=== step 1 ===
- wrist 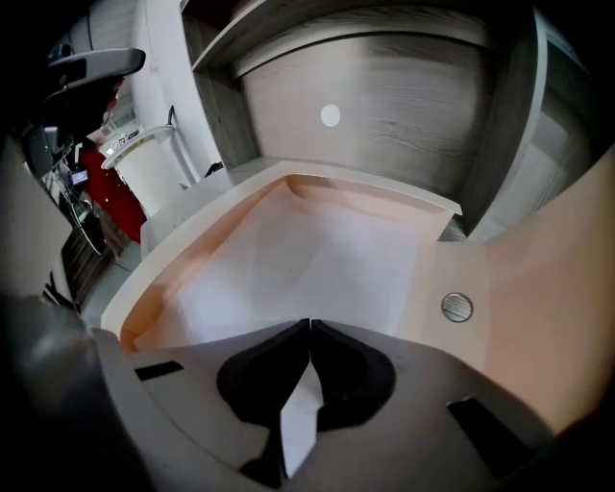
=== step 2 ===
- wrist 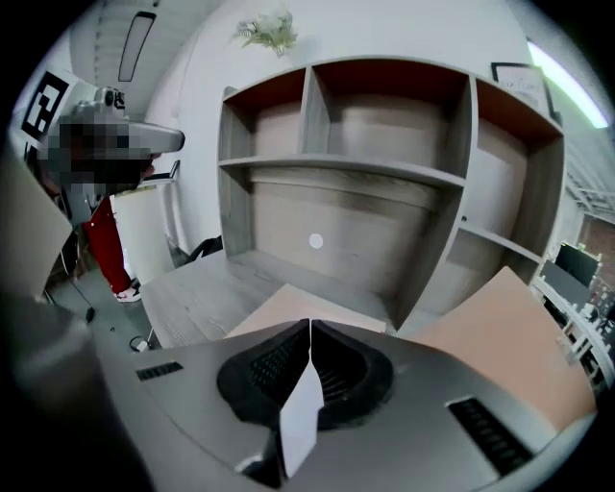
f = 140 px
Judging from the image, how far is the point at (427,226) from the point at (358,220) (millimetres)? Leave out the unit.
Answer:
182
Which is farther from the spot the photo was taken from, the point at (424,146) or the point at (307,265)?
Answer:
point at (307,265)
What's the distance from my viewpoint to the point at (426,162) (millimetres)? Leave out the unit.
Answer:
264
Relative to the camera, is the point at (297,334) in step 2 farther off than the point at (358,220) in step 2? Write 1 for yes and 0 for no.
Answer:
0
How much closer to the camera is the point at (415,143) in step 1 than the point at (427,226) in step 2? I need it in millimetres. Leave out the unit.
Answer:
102
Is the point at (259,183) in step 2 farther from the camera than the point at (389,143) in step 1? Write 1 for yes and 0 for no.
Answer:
1
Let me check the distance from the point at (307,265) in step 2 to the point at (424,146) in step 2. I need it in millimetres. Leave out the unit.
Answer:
494
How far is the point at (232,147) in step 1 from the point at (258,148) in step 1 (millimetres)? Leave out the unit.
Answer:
92
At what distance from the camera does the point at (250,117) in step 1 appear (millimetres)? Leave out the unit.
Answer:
366
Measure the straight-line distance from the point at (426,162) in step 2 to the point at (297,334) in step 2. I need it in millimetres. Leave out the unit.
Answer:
427
